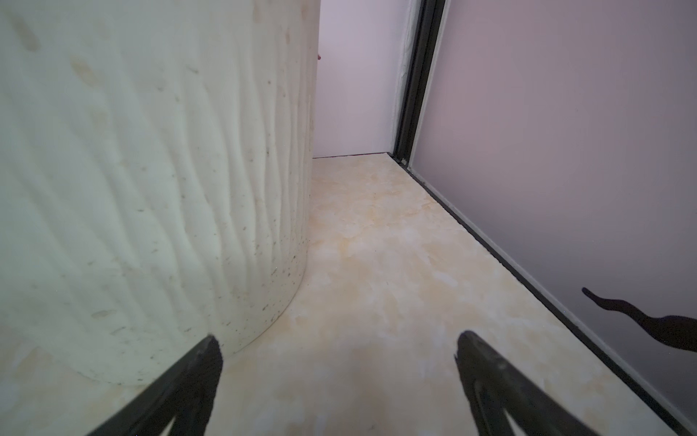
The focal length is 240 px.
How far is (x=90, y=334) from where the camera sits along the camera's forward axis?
4.70 inches

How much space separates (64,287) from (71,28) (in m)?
0.089

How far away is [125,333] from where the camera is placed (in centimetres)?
12.6

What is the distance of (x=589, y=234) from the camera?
258 mm

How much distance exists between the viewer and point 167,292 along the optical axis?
12.2 cm

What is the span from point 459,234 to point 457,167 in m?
0.159

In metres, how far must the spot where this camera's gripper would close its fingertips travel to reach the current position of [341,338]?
0.119

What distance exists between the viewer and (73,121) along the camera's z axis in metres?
0.072

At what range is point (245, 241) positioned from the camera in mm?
142

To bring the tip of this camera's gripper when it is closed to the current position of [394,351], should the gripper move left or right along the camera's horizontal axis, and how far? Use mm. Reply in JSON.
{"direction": "right", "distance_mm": 46}

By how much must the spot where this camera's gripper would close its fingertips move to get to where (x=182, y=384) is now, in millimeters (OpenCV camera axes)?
(-45, -1, -22)

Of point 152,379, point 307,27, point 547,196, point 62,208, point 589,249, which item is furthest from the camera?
point 547,196

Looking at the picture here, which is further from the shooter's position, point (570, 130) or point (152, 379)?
point (570, 130)

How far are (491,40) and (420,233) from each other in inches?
10.66

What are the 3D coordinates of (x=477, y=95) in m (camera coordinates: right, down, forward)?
(0.212, -0.158, 0.370)

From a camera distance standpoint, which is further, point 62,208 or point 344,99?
point 344,99

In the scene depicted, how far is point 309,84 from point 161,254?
0.378 ft

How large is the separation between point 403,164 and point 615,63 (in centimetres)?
34.7

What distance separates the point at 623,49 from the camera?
0.218 metres

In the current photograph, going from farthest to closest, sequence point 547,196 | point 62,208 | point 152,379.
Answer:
point 547,196 → point 152,379 → point 62,208

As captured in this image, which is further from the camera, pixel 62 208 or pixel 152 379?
pixel 152 379

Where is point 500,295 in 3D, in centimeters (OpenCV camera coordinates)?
(16.2, 8.2, 24.3)

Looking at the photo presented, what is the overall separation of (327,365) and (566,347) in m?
0.200

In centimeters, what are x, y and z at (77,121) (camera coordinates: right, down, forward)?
(-7.8, -2.4, 7.3)

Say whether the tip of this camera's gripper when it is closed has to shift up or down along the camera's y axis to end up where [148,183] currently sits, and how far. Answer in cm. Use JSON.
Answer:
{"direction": "up", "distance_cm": 5.9}

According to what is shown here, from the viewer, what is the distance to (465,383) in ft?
0.297

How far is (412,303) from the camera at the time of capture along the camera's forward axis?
232 millimetres
